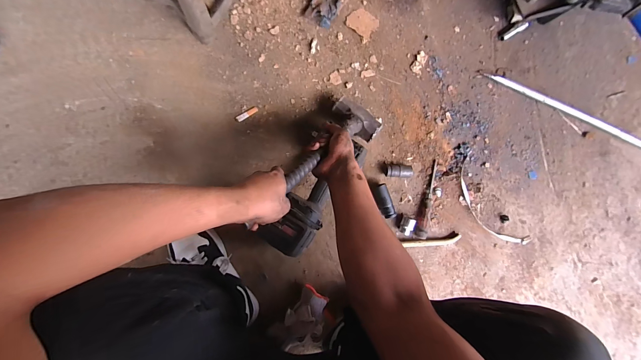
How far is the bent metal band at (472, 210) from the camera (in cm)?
70.8
